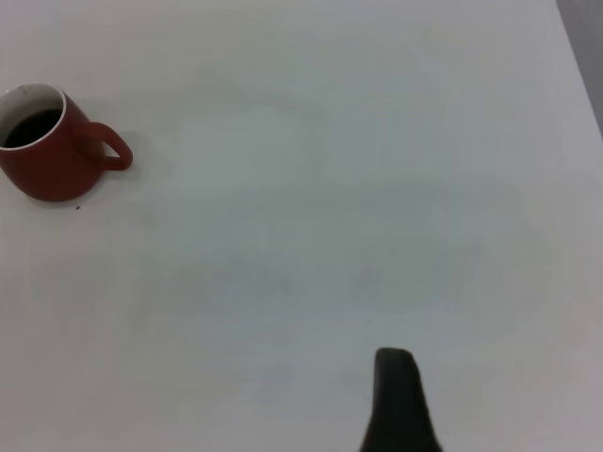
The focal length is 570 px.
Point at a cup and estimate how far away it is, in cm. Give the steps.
Location: (53, 156)
Edge pixels: (20, 190), (81, 110)
Size in pixels = √((81 − 20)² + (190 − 110)²) = 101 px
Real size ≈ 10.1 cm
Distance = focal length × real size / size in pixels = 570 × 10.1 / 101 = 57.0 cm
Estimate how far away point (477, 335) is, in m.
0.495
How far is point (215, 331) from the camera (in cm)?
50.8
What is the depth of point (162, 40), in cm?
70.1
